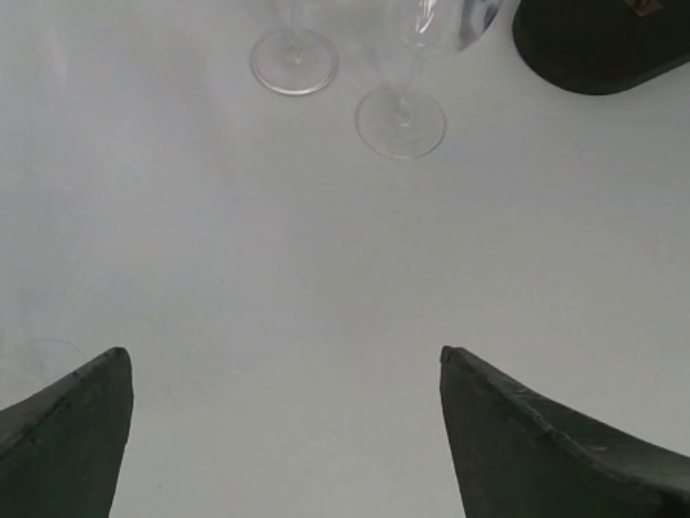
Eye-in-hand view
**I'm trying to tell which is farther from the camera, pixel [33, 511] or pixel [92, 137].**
pixel [92, 137]

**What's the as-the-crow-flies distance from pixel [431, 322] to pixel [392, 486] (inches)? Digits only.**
4.3

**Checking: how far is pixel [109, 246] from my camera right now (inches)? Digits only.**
15.8

